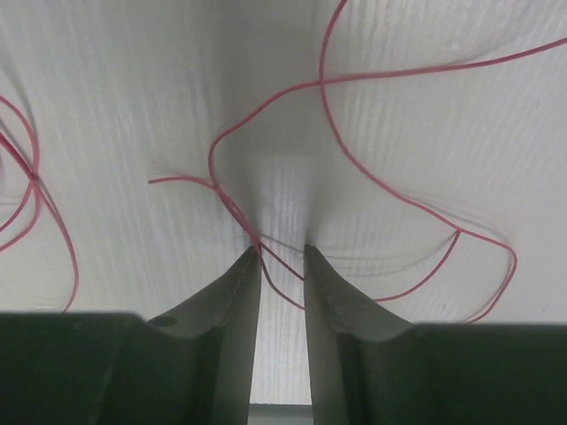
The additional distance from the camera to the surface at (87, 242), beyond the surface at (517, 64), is 0.041 m.
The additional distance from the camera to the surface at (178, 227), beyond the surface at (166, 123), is 0.026 m.
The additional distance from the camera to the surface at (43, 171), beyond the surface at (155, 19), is 0.029 m.
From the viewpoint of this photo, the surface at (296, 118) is 0.115 m away.
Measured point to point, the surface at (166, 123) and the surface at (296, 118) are 0.042 m apart.
